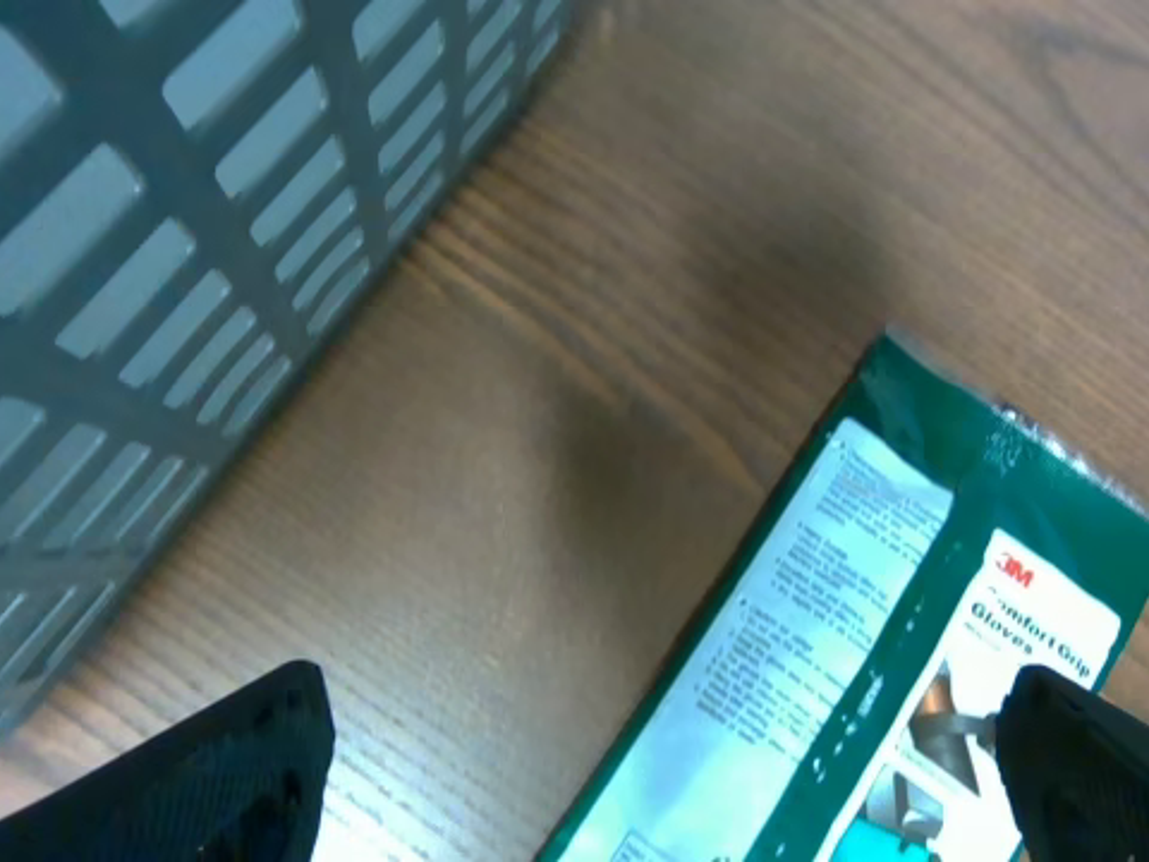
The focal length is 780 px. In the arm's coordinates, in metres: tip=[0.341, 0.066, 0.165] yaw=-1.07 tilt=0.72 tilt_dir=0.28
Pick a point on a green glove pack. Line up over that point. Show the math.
Green glove pack: at (951, 561)
Going straight down, the gripper lands at: (558, 656)
Offset right in the picture: about 0.138 m
Offset up in the picture: about 0.034 m
Picture right, in the arm's axes = (cos(yaw), sin(yaw)) = (cos(-1.07), sin(-1.07)) = (0.480, -0.877)
Picture up, in the arm's axes = (-sin(yaw), cos(yaw)) = (0.877, 0.480)
Move = offset right * picture right + offset up * picture up = 0.138 * (0.480, -0.877) + 0.034 * (0.877, 0.480) = (0.096, -0.105) m
Goal = tip + move = (0.341, 0.066) + (0.096, -0.105) = (0.437, -0.039) m
Length of the move = sqrt(0.096^2 + (-0.105)^2) = 0.142 m
Lined up to begin with (within 0.02 m)? 0.142 >= 0.02, so no
